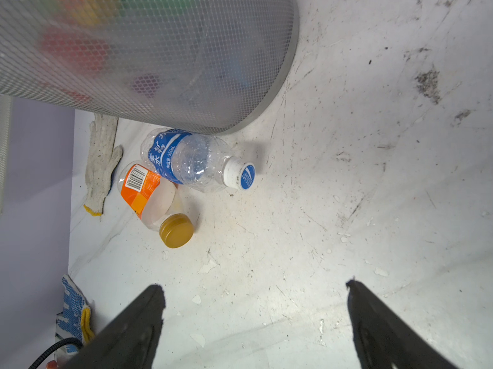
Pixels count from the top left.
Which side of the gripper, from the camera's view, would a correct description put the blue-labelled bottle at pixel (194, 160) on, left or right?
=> left
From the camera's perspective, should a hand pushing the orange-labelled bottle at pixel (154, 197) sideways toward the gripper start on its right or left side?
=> left
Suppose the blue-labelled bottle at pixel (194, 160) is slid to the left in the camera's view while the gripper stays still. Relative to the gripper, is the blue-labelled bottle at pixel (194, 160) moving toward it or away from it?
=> away from it
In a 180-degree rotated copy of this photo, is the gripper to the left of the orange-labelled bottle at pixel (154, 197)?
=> yes
